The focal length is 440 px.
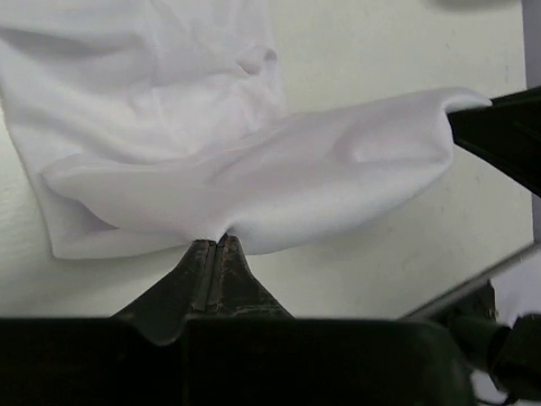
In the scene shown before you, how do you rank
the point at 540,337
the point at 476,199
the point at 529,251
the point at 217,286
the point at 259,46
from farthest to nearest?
1. the point at 529,251
2. the point at 476,199
3. the point at 540,337
4. the point at 259,46
5. the point at 217,286

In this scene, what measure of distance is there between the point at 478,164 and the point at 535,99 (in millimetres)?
390

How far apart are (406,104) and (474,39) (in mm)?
405

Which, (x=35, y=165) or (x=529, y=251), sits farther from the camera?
(x=529, y=251)

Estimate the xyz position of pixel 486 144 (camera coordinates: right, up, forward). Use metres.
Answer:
(0.120, 0.033, 0.256)

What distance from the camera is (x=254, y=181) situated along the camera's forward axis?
0.199m

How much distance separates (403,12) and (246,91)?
0.757 feet

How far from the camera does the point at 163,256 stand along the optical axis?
0.336 meters

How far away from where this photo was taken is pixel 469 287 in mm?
601

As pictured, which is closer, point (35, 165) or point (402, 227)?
point (35, 165)

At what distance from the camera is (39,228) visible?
11.03 inches

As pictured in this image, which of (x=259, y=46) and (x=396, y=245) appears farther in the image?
(x=396, y=245)

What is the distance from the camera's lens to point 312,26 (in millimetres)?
412

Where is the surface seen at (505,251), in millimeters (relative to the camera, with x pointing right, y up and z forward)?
(337, -69, 663)

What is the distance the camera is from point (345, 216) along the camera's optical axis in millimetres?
189

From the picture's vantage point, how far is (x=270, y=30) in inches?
15.09

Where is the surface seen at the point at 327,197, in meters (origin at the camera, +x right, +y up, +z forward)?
(0.023, 0.002, 0.185)

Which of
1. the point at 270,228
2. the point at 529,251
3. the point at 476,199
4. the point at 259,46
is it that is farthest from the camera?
the point at 529,251

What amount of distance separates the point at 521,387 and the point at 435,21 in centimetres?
40.6

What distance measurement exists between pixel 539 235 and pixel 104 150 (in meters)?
0.699

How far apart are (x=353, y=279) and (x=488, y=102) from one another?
0.850 ft

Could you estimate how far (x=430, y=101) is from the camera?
9.70 inches

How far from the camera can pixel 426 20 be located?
51.4 centimetres
